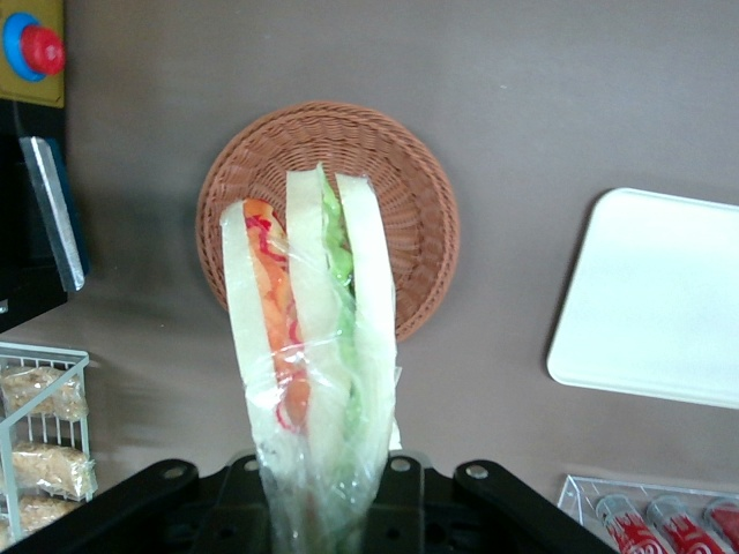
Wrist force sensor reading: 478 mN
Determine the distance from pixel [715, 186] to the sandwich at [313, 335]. Somewhere around 60.8 cm.
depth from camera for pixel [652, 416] 63.2 cm or so.
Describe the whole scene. A black gripper holds a sandwich in clear wrapping above a round brown basket on a grey surface. A pale rectangular tray and some drink cans are on the right. On the left are a wire rack of bagged items and a dark object with a red button on a yellow panel.
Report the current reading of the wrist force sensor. 478 mN
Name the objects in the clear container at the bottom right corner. They are red and silver drink cans.
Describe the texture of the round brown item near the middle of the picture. It has a woven, wicker-like texture.
